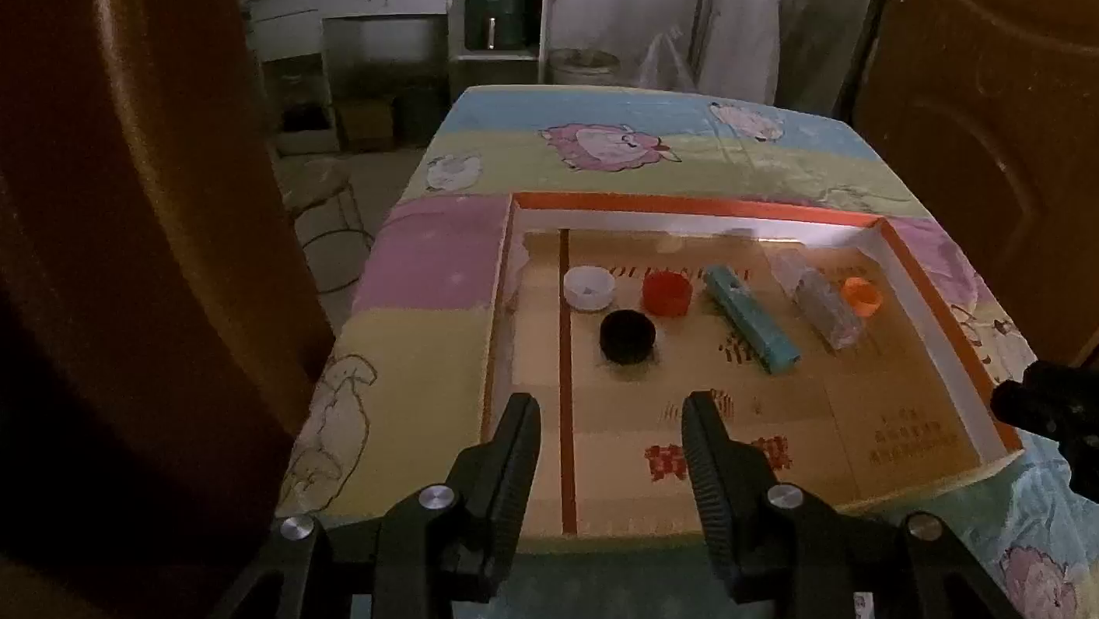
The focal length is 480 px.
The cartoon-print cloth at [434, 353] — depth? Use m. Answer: 0.249 meters
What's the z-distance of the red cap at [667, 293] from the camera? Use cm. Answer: 28.3 centimeters
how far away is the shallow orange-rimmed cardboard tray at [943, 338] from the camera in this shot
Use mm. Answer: 277 millimeters
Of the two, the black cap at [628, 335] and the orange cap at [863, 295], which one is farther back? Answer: the orange cap
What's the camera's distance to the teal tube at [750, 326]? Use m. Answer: 0.269 meters
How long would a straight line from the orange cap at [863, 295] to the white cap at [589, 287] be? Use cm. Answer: 19.5 centimeters
